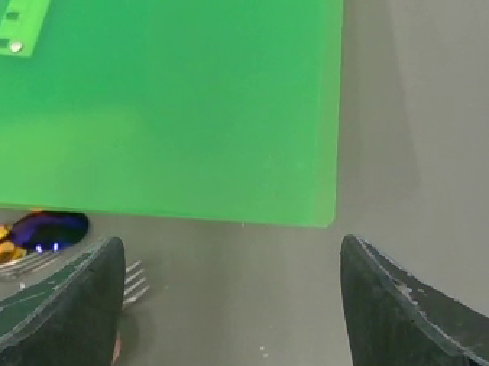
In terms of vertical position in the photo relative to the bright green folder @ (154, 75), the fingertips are further down.
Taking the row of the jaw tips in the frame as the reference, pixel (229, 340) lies below it.
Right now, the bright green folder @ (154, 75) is 228 mm from the gripper tips.
